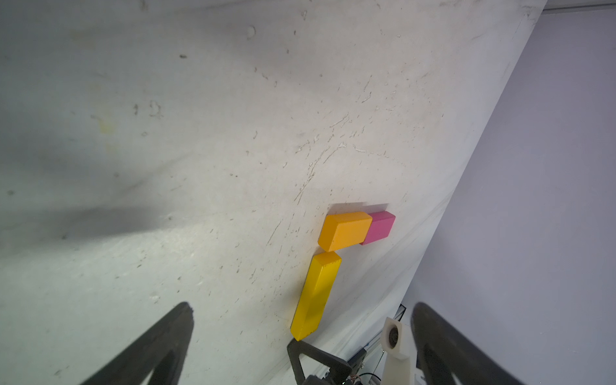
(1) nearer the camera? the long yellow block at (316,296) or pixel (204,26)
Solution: pixel (204,26)
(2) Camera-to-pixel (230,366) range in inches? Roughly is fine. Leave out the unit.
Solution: 8
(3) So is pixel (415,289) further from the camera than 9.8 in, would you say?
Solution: Yes
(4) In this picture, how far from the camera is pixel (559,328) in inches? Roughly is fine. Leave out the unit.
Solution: 18
